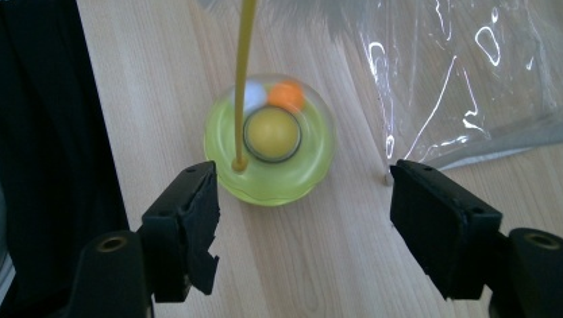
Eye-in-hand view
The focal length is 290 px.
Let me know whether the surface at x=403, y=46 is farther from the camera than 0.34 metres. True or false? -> false
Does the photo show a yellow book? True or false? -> false
